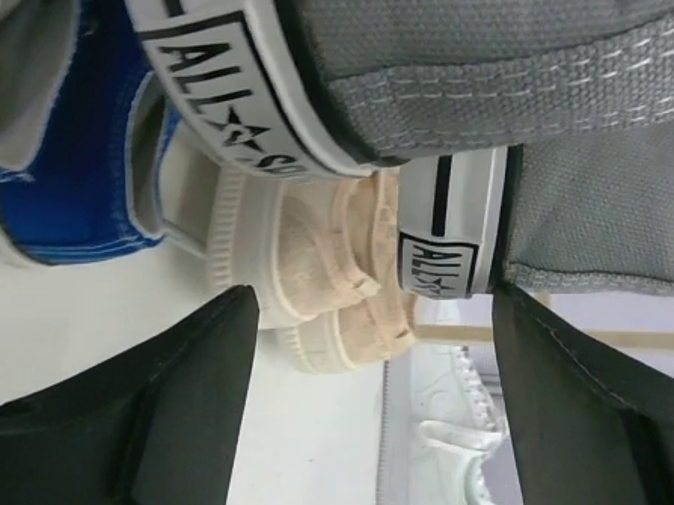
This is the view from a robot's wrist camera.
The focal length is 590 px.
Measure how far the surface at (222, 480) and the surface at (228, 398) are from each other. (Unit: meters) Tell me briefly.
The estimated distance from the surface at (228, 398) to the surface at (222, 480) is 0.016 m.
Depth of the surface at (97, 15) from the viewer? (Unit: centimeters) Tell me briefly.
The surface at (97, 15) lies at roughly 22.3 cm from the camera.
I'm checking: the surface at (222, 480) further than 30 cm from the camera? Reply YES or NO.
NO
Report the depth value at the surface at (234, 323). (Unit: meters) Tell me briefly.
Looking through the camera, the surface at (234, 323) is about 0.130 m away.
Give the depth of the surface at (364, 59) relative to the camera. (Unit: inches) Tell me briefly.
Looking through the camera, the surface at (364, 59) is about 2.7 in away.
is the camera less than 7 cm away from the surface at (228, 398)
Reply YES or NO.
NO
